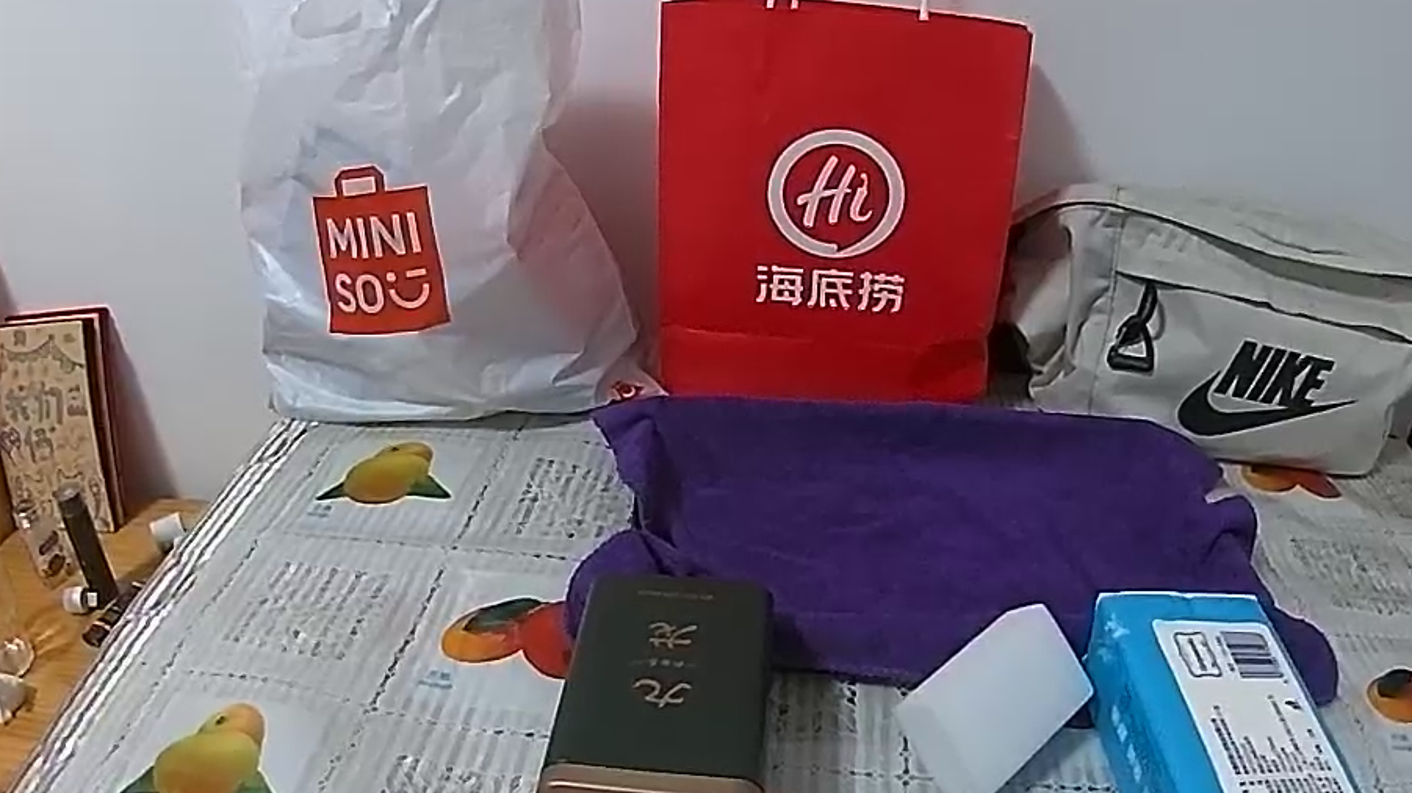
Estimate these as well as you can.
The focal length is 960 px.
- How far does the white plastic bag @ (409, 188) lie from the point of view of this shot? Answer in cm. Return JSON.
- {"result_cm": 48.5}
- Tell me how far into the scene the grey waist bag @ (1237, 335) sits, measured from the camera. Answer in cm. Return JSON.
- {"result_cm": 61.2}
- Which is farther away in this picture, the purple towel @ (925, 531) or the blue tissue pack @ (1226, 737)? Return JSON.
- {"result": "purple towel"}
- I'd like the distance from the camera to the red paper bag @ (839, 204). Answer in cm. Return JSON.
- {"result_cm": 58.3}
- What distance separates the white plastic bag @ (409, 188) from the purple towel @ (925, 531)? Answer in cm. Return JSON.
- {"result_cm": 35.9}
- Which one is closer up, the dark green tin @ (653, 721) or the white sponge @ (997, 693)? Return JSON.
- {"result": "dark green tin"}
